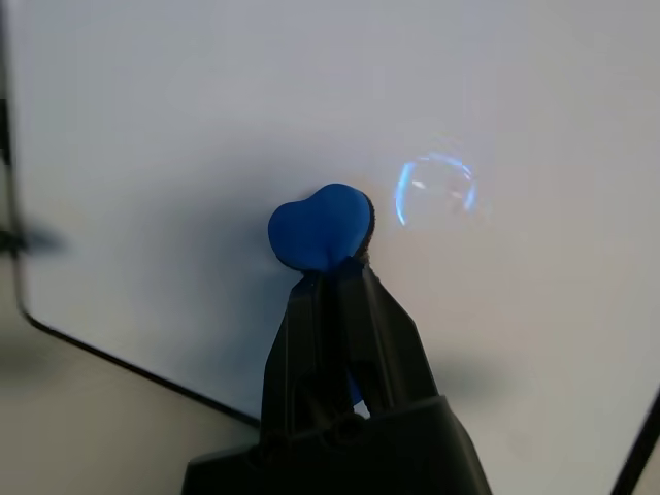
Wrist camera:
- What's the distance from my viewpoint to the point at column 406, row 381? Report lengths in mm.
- approx. 78 millimeters
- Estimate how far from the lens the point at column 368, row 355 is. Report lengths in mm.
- approx. 85 millimeters
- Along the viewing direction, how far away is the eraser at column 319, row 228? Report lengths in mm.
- approx. 133 millimeters
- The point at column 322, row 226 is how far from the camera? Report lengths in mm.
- approx. 133 millimeters
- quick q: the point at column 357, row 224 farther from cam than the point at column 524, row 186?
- no
